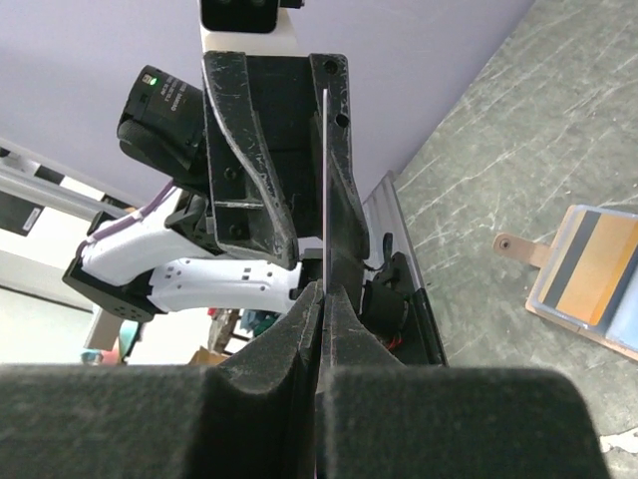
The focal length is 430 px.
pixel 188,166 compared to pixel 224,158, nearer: pixel 224,158
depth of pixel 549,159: 0.433 metres
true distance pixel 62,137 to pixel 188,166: 0.528 metres
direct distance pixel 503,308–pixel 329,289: 0.337 metres
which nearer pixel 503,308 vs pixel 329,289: pixel 329,289
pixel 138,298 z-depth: 0.530 metres
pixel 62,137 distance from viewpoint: 0.715 metres
